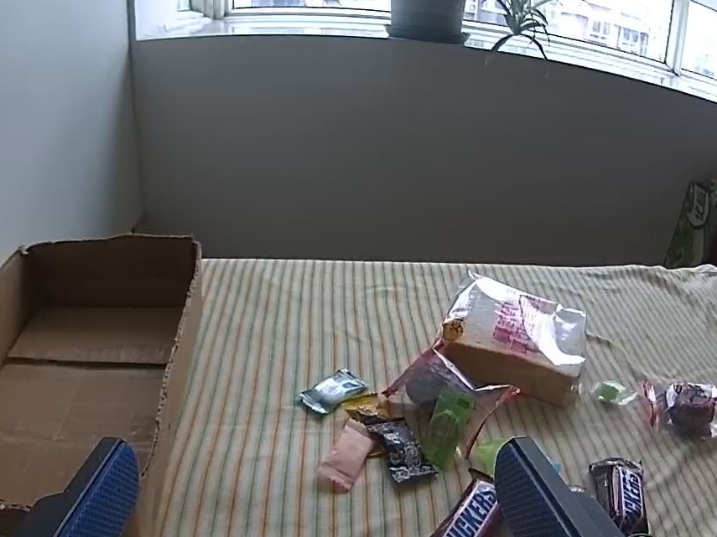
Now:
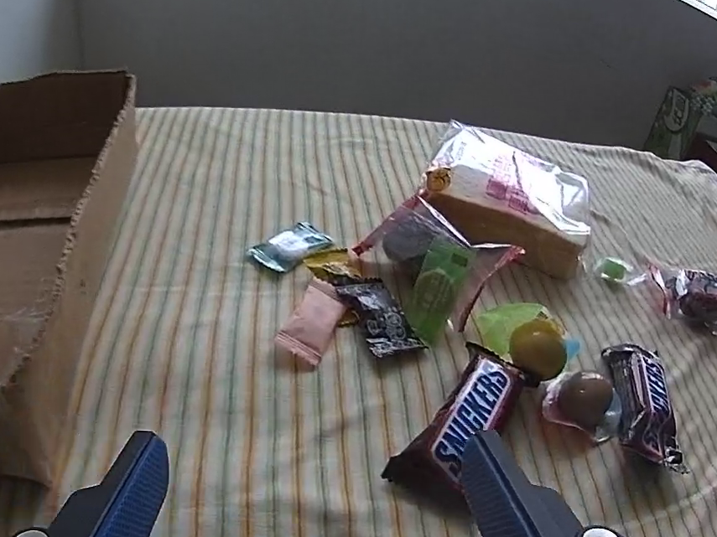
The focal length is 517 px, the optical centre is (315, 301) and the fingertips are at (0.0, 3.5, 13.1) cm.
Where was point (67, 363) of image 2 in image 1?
[158, 485]
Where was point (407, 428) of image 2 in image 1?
[418, 535]
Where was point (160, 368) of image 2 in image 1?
[228, 490]
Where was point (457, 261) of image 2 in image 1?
[461, 404]
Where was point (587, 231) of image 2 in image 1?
[581, 362]
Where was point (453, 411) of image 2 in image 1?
[451, 523]
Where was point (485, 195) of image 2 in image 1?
[492, 340]
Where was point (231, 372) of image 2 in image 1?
[283, 494]
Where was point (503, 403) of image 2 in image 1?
[493, 515]
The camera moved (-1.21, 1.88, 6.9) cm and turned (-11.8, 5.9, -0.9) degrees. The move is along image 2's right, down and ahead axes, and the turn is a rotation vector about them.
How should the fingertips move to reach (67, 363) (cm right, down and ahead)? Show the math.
In image 1: (158, 485)
Lens distortion: too large to triangulate
Estimated depth ≈ 18.1 cm
Right of the camera ≈ -9.5 cm
Down from the camera ≈ 2.4 cm
From the fingertips = (right, down, depth) - fingertips = (-9.5, 2.4, 18.1) - (0.0, 3.5, 13.1) = (-9.5, -1.1, 5.0) cm
Is that point where the fingertips would close? no
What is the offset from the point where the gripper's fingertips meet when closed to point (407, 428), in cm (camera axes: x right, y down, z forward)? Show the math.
In image 1: (418, 535)
Lens distortion: too large to triangulate
Estimated depth ≈ 20.6 cm
Right of the camera ≈ 3.8 cm
Down from the camera ≈ 5.2 cm
From the fingertips = (right, down, depth) - fingertips = (3.8, 5.2, 20.6) - (0.0, 3.5, 13.1) = (3.8, 1.7, 7.5) cm
Is that point where the fingertips would close? no
